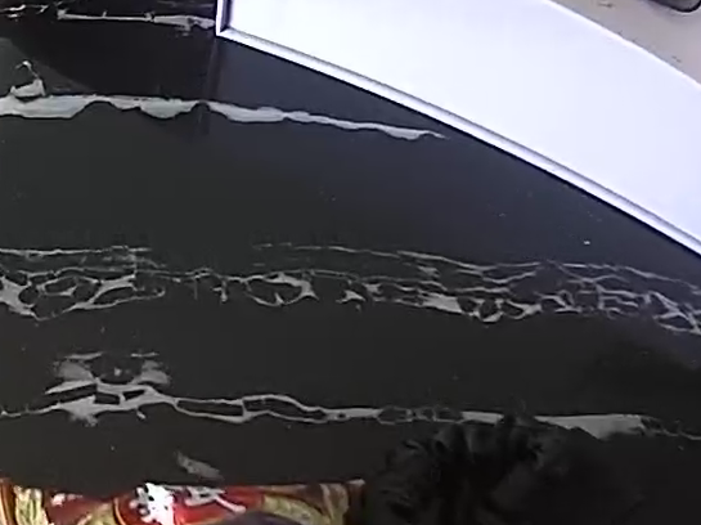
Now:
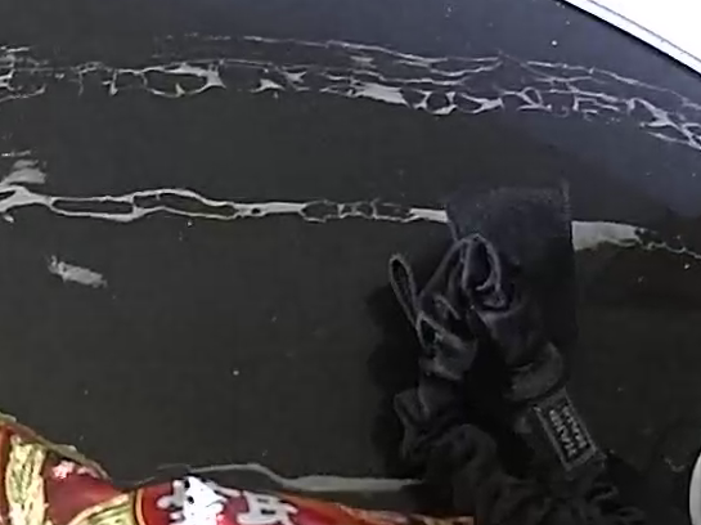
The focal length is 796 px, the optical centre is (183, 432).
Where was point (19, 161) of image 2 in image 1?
[147, 362]
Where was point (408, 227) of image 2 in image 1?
[460, 427]
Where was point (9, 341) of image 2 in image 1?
hidden
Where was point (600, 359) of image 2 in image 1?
out of view
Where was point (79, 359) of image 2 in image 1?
out of view
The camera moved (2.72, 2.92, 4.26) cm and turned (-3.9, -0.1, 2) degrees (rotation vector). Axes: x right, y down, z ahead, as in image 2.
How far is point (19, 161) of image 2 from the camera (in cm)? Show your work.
In image 1: (147, 362)
Lens distortion: too large to triangulate
Estimated depth ~ 17.4 cm
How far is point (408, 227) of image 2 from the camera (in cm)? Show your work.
In image 1: (460, 427)
Lens distortion: too large to triangulate
Estimated depth ~ 17.6 cm
